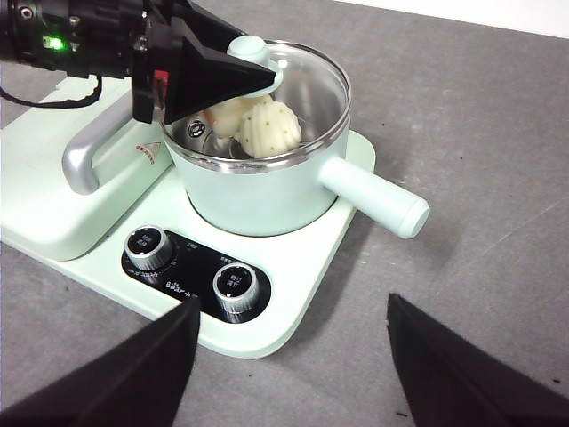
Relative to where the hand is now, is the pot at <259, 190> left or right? Left.
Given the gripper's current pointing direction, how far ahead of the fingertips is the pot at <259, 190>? 181mm.
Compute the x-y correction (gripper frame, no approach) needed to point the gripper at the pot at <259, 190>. 25mm to the left; 21mm down.
